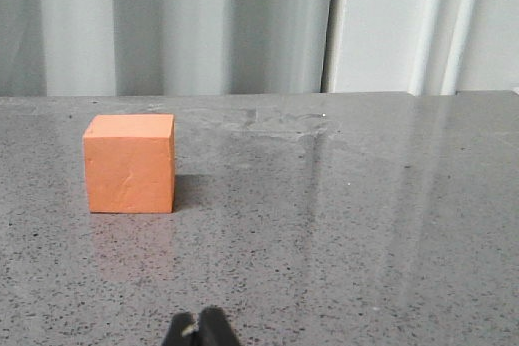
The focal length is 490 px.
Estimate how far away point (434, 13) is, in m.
0.646
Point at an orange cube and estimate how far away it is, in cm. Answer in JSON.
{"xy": [131, 162], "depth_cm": 34.8}
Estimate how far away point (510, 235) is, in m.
0.335
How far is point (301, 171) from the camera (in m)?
0.444
